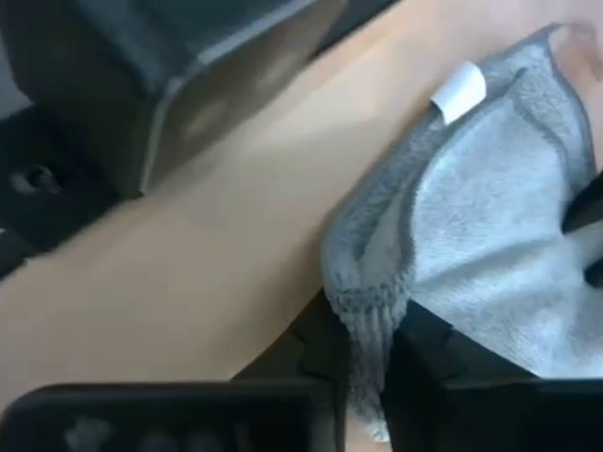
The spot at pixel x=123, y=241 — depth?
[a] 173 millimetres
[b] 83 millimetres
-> b
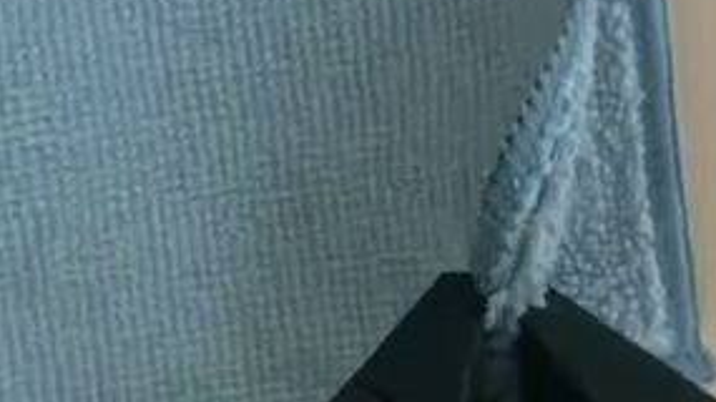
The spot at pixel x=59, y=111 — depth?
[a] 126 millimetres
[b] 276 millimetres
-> a
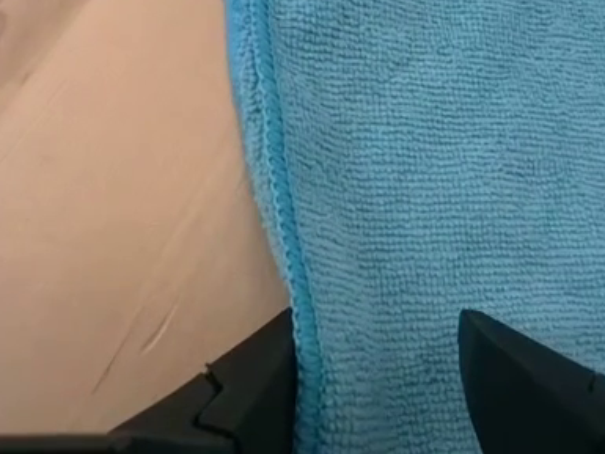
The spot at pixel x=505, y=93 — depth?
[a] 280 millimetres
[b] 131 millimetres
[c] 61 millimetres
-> b
